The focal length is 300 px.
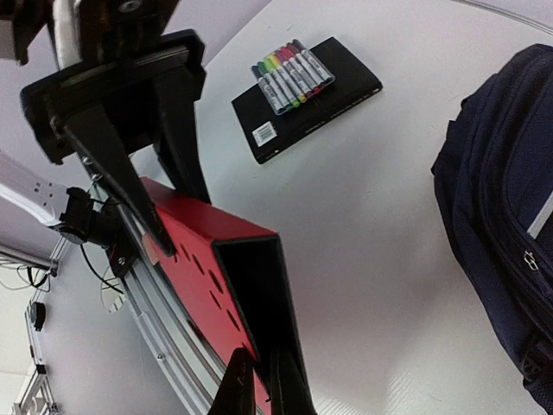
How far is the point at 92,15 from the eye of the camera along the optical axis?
67 millimetres

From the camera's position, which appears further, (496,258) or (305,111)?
(305,111)

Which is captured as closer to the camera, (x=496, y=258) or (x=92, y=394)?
(x=496, y=258)

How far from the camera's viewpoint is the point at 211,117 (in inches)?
21.77

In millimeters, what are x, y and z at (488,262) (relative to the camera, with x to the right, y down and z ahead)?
(179, 44, 196)

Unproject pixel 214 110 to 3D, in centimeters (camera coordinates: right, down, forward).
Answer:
(-10.9, -19.1, 55.6)

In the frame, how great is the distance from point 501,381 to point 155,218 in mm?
339

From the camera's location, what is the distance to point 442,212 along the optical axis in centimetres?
27.4

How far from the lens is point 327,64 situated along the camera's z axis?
0.432 meters

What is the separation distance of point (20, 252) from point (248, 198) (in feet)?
2.090

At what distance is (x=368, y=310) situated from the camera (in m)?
0.300

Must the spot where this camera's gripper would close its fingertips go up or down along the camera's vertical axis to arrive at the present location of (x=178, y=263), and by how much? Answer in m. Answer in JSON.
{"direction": "up", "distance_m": 0.025}

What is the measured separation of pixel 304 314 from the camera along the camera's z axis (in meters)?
0.333

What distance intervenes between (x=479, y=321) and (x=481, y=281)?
75mm

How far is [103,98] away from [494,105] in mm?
301

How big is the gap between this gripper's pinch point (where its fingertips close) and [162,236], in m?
0.072

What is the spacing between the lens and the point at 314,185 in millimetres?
389

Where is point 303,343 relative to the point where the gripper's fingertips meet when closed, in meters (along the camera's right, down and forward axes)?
(0.036, 0.105, 0.225)

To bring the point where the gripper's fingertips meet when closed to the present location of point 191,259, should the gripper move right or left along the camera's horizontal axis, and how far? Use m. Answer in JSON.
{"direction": "left", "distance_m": 0.031}

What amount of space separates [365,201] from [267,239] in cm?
29.5

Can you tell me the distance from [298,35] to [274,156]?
0.962 feet

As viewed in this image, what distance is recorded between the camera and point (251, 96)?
48.9 cm

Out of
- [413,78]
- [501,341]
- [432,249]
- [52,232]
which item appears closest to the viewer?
[501,341]

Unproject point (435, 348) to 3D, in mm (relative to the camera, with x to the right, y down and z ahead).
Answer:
(170, 144, 249)

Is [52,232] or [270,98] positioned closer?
[270,98]

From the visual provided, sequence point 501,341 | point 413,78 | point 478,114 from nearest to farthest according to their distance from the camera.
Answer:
point 501,341 < point 478,114 < point 413,78

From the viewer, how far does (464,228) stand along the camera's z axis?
0.212 meters
